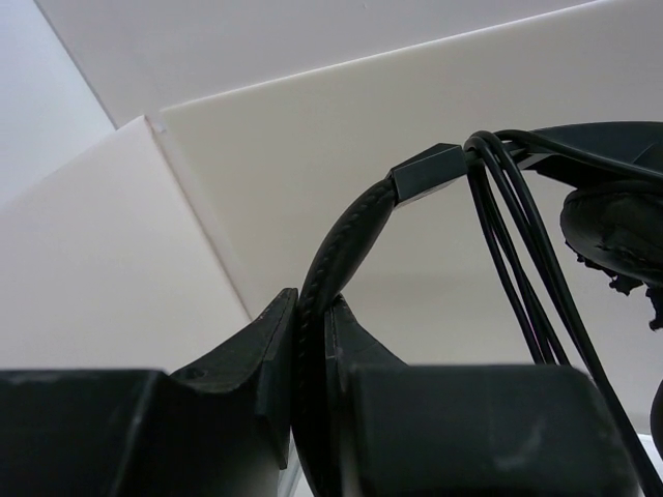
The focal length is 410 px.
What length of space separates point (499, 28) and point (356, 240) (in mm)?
287

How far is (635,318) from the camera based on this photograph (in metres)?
0.448

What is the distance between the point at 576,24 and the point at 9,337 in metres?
0.526

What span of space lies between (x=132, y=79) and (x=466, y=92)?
1.179ft

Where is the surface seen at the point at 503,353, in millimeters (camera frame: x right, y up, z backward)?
(232, -136, -551)

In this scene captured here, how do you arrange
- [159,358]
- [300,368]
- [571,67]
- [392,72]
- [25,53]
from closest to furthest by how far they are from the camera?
[300,368] < [571,67] < [392,72] < [25,53] < [159,358]

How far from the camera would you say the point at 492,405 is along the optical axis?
34 mm

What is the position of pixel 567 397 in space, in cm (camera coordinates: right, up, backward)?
(2.0, -1.2, -3.4)

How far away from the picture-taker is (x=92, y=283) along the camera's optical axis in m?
0.421

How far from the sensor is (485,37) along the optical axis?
0.321 meters

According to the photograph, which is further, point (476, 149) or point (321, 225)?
point (321, 225)

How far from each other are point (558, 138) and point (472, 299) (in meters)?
0.384

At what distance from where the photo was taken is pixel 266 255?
0.561 metres

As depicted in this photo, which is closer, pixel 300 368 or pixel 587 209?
pixel 300 368

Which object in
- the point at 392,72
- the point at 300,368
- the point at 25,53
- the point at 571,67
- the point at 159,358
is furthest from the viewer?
the point at 159,358

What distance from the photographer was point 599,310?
0.455m

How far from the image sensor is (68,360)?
39.9 centimetres

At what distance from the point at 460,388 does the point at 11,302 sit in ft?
1.422

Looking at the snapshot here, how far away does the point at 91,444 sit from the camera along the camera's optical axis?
31 millimetres

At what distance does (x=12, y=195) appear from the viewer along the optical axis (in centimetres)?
39.1

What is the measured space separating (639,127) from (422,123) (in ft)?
0.834

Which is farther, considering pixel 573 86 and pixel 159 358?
pixel 159 358

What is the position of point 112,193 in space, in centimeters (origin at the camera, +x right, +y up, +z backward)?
(-24.3, 6.7, -44.1)
